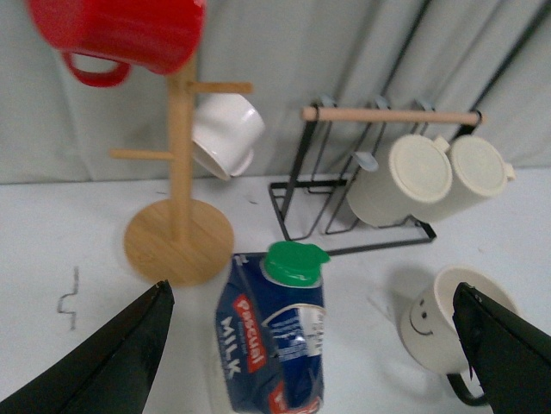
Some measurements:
**What width must the gripper clear to close on the green cap near column 294, row 263?**
28 mm

**In three-dimensional space, how far apart are the red cup near column 153, row 34 and the green cap near column 294, row 263?**
146 mm

